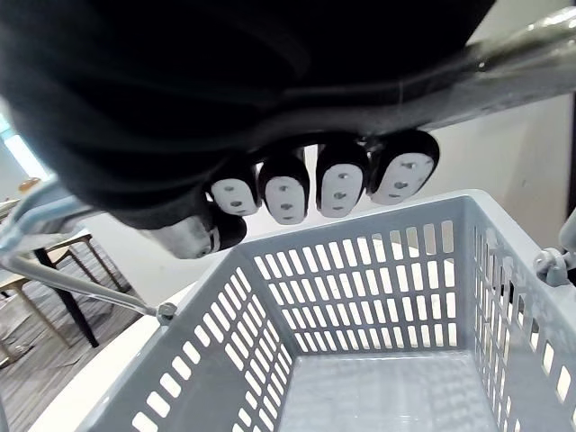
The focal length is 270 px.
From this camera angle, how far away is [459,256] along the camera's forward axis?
241mm

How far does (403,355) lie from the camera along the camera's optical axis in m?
0.302

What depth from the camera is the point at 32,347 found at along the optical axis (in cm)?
192.3

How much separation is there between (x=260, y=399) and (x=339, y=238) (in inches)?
7.09

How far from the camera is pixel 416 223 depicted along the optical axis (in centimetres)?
24.1

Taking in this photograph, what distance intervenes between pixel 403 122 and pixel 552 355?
11.2 cm

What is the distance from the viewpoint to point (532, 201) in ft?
1.934

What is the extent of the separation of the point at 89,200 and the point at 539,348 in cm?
17.3

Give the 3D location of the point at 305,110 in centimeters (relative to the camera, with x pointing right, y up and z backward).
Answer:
(0.6, 2.7, -6.2)

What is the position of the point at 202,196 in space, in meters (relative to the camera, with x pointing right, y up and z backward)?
(-0.022, 0.009, -0.077)

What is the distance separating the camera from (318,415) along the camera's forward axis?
0.935 feet

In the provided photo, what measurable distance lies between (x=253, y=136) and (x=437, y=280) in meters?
0.275

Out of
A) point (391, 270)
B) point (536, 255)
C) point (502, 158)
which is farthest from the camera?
point (502, 158)

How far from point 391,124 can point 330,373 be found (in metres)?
0.319

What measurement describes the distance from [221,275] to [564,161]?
0.725 meters

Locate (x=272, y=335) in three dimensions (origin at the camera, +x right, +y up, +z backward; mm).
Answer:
(-10, -129, -323)

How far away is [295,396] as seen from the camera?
1.012 ft

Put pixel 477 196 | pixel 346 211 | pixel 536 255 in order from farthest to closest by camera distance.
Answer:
pixel 477 196 → pixel 536 255 → pixel 346 211

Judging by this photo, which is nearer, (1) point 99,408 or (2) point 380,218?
(1) point 99,408

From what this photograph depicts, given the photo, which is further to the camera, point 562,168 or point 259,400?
point 562,168

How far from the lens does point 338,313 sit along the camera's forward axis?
1.068ft

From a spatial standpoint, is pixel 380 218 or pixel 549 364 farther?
pixel 380 218

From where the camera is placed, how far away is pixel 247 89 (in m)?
0.056
